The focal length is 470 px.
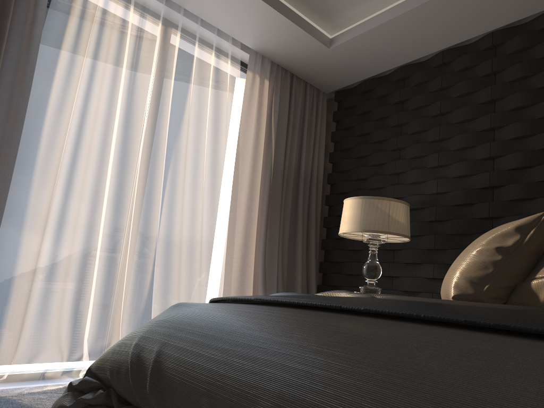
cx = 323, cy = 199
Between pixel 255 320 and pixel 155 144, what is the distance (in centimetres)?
230

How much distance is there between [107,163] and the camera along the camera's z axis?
279 cm

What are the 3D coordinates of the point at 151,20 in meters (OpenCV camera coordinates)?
(-1.14, -1.19, 3.11)

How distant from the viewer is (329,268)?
158 inches

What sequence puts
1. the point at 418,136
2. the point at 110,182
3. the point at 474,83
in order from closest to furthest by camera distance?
the point at 110,182 → the point at 474,83 → the point at 418,136

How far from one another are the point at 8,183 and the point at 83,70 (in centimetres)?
83

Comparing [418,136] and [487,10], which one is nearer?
[487,10]

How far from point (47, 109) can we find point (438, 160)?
249 centimetres

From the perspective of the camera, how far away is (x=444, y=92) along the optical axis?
3.47 metres

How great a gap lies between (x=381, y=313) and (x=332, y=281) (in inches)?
117

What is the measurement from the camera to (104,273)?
2.82 m

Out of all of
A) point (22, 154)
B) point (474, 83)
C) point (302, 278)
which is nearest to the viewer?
point (22, 154)

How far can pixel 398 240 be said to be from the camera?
316 cm

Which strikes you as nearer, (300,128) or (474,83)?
(474,83)

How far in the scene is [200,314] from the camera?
1.28 m

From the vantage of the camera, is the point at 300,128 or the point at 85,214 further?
the point at 300,128

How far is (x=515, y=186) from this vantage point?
2862 mm

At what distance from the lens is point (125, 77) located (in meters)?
3.01

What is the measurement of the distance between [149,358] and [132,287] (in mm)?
1928

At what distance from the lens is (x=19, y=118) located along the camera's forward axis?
2432 mm

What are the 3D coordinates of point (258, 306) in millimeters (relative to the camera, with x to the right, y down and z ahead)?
(-179, 295, 1282)

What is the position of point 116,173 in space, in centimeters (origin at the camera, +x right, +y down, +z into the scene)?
(-130, -16, 292)

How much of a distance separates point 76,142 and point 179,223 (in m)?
0.81
